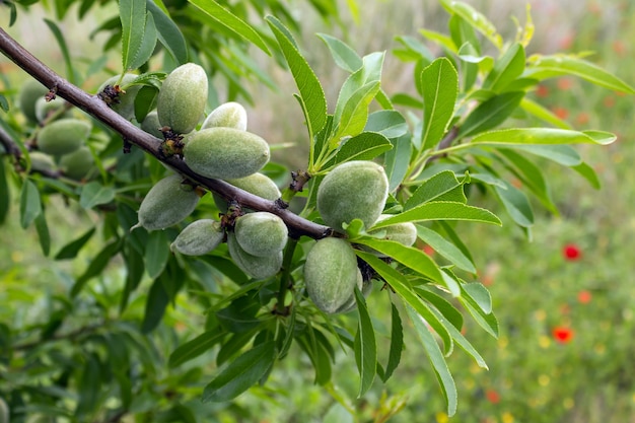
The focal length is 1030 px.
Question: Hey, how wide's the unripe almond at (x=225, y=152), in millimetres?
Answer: Close to 20 millimetres.

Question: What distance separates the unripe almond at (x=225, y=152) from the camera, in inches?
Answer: I'd estimate 15.8 inches.

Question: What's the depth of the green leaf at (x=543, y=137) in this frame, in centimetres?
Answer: The camera is 50.1 centimetres from the green leaf at (x=543, y=137).

